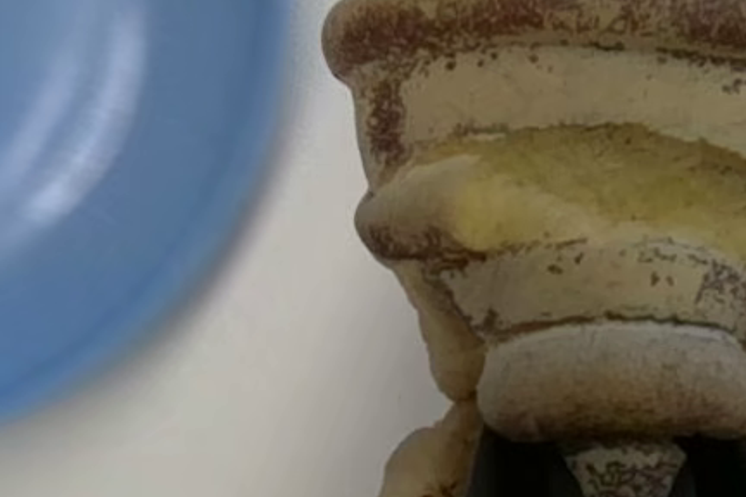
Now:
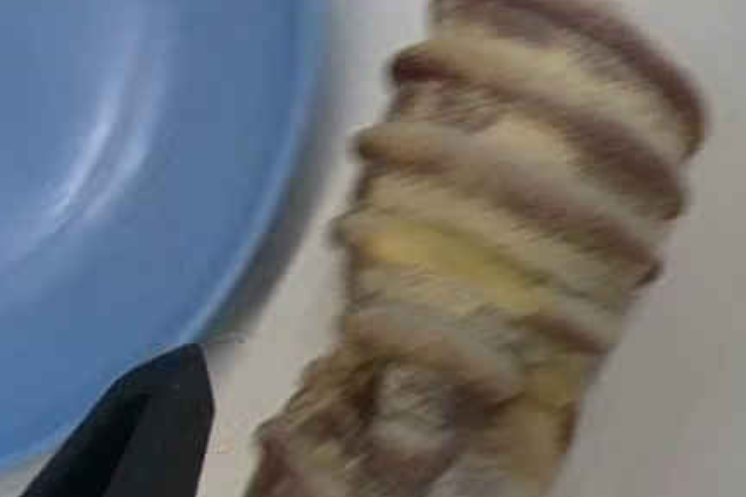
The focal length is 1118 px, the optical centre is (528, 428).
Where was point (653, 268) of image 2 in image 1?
moved
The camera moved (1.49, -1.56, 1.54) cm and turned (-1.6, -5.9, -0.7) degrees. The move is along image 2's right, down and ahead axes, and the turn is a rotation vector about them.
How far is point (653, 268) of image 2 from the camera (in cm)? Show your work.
Same point in image 1: it moved, so can't triangulate
Depth: about 22.1 cm
